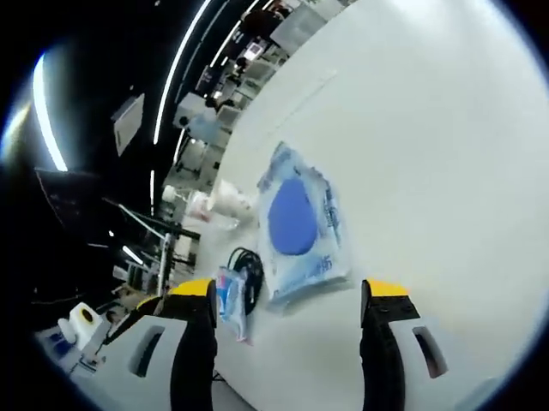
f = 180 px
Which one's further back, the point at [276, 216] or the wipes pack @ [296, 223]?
The point at [276, 216].
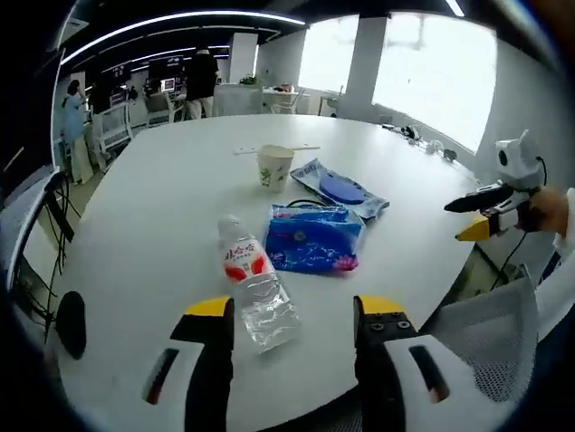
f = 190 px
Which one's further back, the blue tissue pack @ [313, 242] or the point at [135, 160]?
The point at [135, 160].
